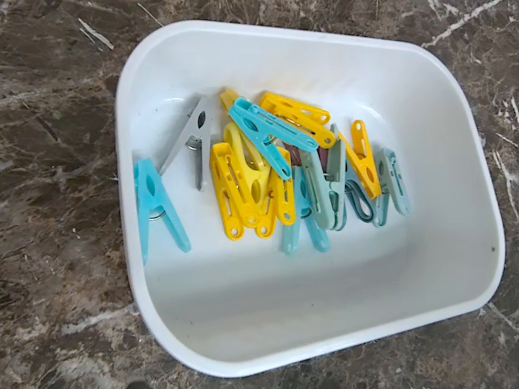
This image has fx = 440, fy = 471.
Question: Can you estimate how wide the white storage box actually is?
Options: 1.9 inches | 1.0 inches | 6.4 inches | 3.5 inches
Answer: 6.4 inches

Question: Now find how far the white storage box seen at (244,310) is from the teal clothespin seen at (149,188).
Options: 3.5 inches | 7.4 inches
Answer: 3.5 inches

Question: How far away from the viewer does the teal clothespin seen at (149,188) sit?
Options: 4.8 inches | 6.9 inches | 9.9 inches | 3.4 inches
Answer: 9.9 inches

